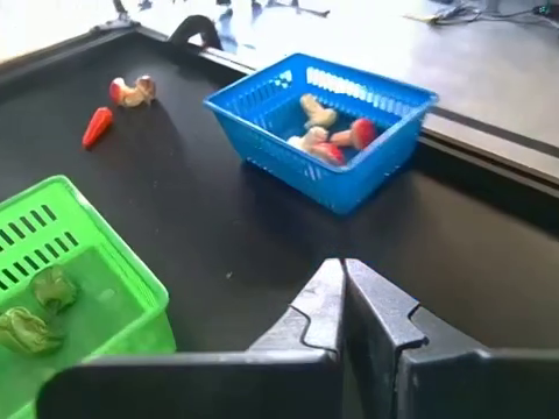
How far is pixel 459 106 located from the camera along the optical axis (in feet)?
6.010

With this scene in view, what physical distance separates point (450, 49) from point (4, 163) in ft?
8.299

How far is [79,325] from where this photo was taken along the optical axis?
0.249m

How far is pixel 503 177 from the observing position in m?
0.259

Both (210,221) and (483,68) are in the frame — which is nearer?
(210,221)

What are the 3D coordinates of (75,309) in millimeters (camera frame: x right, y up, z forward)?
(-133, -65, 258)

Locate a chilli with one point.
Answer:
(99,126)

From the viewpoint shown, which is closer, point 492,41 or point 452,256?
point 452,256

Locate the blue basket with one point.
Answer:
[328, 130]

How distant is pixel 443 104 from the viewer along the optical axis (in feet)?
6.155

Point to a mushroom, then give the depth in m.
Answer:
(134, 92), 0.446 m

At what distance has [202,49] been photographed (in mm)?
513

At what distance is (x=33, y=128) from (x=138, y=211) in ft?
0.754

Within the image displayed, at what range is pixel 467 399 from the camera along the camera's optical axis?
0.128 ft

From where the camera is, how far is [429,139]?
0.303 metres

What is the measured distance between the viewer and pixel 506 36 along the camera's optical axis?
231.8 centimetres

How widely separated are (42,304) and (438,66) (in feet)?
7.830

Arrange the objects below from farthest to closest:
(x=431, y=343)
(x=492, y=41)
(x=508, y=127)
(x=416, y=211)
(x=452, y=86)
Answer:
(x=492, y=41)
(x=452, y=86)
(x=508, y=127)
(x=416, y=211)
(x=431, y=343)

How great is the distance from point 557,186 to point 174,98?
39.7 cm

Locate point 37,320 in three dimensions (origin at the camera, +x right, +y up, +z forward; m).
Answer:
(-0.141, -0.065, 0.233)
